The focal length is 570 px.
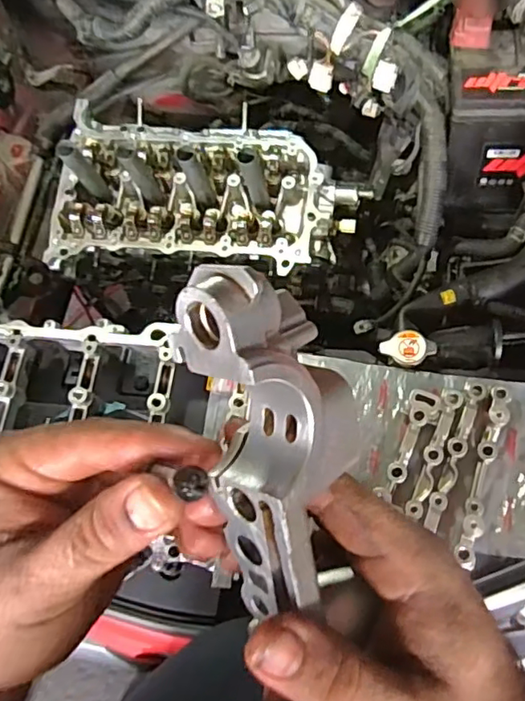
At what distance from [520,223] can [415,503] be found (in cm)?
43.5

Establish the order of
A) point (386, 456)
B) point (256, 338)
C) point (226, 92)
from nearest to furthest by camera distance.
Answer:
point (256, 338)
point (386, 456)
point (226, 92)

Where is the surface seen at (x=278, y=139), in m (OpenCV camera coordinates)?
(0.030, -0.302, 0.843)

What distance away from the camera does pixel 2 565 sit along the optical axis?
19.3 cm

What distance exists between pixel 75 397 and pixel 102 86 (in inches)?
29.82

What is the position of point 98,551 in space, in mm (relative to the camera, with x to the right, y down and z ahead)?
(-50, 63, 182)

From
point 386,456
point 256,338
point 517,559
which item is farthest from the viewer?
point 386,456

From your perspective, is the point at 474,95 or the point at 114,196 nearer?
the point at 474,95

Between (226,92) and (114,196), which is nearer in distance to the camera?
(114,196)

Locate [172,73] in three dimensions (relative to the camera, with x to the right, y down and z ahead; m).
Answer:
(-0.163, -0.528, 1.154)

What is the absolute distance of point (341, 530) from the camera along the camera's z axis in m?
0.189

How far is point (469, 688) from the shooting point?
170 millimetres

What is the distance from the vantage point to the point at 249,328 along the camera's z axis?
0.142 m

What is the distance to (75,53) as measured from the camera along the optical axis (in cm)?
122.2

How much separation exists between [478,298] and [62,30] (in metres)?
0.983

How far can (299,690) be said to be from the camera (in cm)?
15.8

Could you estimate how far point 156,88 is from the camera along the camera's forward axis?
1.177 meters

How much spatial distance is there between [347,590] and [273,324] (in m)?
0.110

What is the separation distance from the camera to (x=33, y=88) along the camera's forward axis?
111.2 centimetres

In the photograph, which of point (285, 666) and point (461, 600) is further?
point (461, 600)

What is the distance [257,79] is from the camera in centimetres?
107.8

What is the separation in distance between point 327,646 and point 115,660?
623mm

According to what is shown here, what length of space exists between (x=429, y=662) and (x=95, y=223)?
31.85 inches
